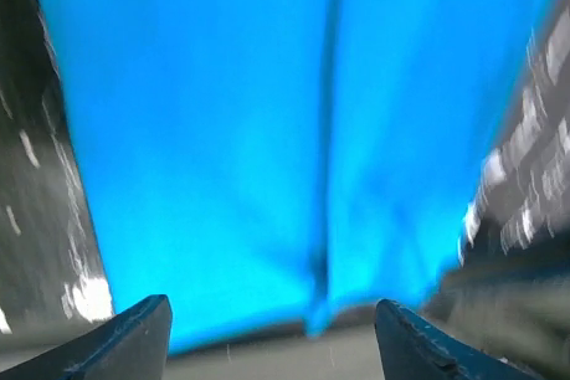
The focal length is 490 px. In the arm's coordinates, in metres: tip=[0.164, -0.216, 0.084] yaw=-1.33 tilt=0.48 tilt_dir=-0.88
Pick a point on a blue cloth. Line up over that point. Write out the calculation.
Blue cloth: at (283, 111)
Where the gripper would land: (194, 186)
Gap right in the picture ≈ 0.043 m
Gap up in the picture ≈ 0.027 m
Picture right, in the arm's axes = (cos(yaw), sin(yaw)) = (cos(-1.33), sin(-1.33)) = (0.238, -0.971)
Picture up, in the arm's axes = (-sin(yaw), cos(yaw)) = (0.971, 0.238)
Move = gap right × picture right + gap up × picture up = 0.043 × (0.238, -0.971) + 0.027 × (0.971, 0.238) = (0.036, -0.035) m
Target = tip + move = (0.164, -0.216) + (0.036, -0.035) = (0.200, -0.251) m
Distance to move = √(0.036² + (-0.035)²) = 0.050 m
Lined up before moving (within 0.02 m)? 0.050 ≥ 0.02, so no
